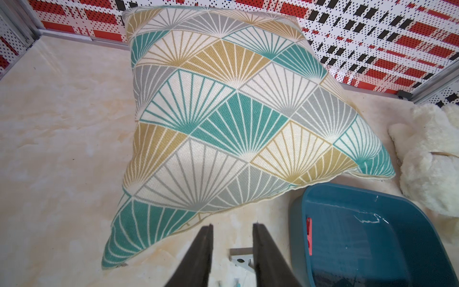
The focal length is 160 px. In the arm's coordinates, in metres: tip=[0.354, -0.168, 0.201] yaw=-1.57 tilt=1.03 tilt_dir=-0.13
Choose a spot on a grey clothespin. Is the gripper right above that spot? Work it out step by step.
Grey clothespin: pixel (241, 258)
Going straight down, the gripper lands at: (204, 242)
Gap right in the picture: about 0.058 m
Gap up in the picture: about -0.021 m
Picture right, in the arm's axes = (cos(yaw), sin(yaw)) = (cos(-1.57), sin(-1.57)) = (0.001, -1.000)
Picture up, in the arm's axes = (-sin(yaw), cos(yaw)) = (1.000, 0.001)
Move = gap right * picture right + gap up * picture up = 0.058 * (0.001, -1.000) + (-0.021) * (1.000, 0.001) = (-0.021, -0.058) m
Target = tip + move = (0.354, -0.168) + (-0.021, -0.058) = (0.333, -0.226) m
Length of the move = sqrt((-0.021)^2 + (-0.058)^2) = 0.062 m
Lined up (within 0.02 m)? 0.062 >= 0.02, so no
